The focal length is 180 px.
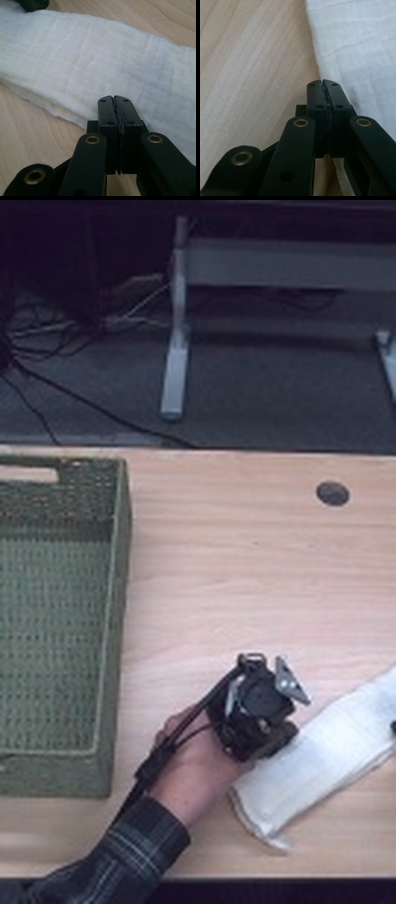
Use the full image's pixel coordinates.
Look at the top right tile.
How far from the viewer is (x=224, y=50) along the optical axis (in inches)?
4.76

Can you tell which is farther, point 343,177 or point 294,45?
point 294,45

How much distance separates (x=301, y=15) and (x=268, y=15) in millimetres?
24

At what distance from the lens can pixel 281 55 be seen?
0.395ft

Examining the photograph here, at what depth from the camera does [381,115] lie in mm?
95

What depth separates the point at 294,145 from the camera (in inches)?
2.46

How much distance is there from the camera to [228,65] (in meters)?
0.118

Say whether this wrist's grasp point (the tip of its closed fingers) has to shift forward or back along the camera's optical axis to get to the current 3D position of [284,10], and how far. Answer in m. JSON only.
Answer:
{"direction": "forward", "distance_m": 0.019}

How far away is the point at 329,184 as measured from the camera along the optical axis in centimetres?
9.6

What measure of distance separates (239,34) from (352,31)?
0.076m

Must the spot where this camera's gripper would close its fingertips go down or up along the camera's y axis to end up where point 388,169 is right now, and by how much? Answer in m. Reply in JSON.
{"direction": "down", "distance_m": 0.019}

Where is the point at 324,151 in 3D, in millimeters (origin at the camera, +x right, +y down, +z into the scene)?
(12, 25, 82)

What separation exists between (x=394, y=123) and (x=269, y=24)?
104mm

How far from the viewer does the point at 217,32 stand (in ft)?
0.409

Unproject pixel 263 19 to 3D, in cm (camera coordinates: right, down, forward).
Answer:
(-2.5, -5.6, 12.8)

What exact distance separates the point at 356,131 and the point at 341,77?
0.139 feet

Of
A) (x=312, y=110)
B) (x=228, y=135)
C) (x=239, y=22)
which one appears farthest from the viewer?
(x=239, y=22)

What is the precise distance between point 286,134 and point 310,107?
19mm

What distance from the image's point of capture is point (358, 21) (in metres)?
0.115

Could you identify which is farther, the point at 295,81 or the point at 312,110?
the point at 295,81

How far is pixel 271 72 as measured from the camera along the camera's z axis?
0.383 feet

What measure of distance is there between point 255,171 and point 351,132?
3.8 centimetres

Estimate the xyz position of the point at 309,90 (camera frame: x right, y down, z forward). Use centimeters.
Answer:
(0.6, -0.4, 9.9)

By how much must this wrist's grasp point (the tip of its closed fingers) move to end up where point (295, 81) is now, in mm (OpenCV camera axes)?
(-19, -13, 5)

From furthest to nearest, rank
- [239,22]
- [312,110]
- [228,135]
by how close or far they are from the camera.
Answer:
[239,22] > [228,135] > [312,110]

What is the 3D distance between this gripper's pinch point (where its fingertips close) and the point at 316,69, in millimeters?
21
